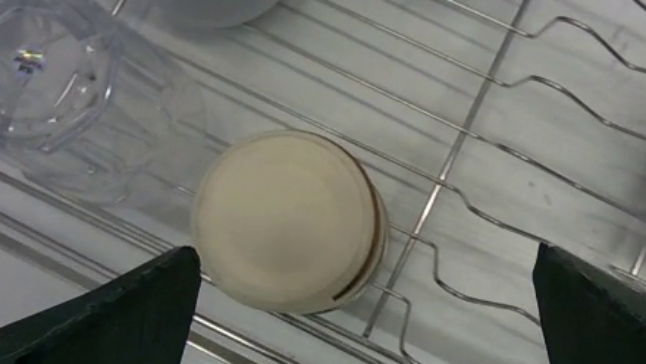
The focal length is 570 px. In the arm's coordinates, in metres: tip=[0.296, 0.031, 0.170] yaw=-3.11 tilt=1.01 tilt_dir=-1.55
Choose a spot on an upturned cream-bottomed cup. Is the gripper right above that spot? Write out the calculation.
Upturned cream-bottomed cup: pixel (288, 219)
Going straight down, the gripper lands at: (366, 292)
Error right in the picture ≈ -0.027 m
Error up in the picture ≈ 0.026 m
Picture right, in the arm's axes = (cos(yaw), sin(yaw)) = (cos(-3.11), sin(-3.11)) = (-1.000, -0.032)
Picture up, in the arm's axes = (-sin(yaw), cos(yaw)) = (0.032, -1.000)
Move = error right · picture right + error up · picture up = -0.027 · (-1.000, -0.032) + 0.026 · (0.032, -1.000) = (0.028, -0.025) m
Goal = tip + move = (0.296, 0.031) + (0.028, -0.025) = (0.324, 0.006) m
Length of the move = √(0.028² + (-0.025)²) = 0.038 m
Lined up (within 0.02 m)? 0.038 ≥ 0.02, so no
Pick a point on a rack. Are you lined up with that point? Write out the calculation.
Rack: pixel (501, 76)
Going straight down, the gripper lands at: (366, 292)
Error right in the picture ≈ 0.074 m
Error up in the picture ≈ 0.120 m
Picture right, in the arm's axes = (cos(yaw), sin(yaw)) = (cos(-3.11), sin(-3.11)) = (-1.000, -0.032)
Picture up, in the arm's axes = (-sin(yaw), cos(yaw)) = (0.032, -1.000)
Move = error right · picture right + error up · picture up = 0.074 · (-1.000, -0.032) + 0.120 · (0.032, -1.000) = (-0.070, -0.122) m
Goal = tip + move = (0.296, 0.031) + (-0.070, -0.122) = (0.226, -0.091) m
Length of the move = √((-0.070)² + (-0.122)²) = 0.141 m
Lined up (within 0.02 m)? 0.141 ≥ 0.02, so no
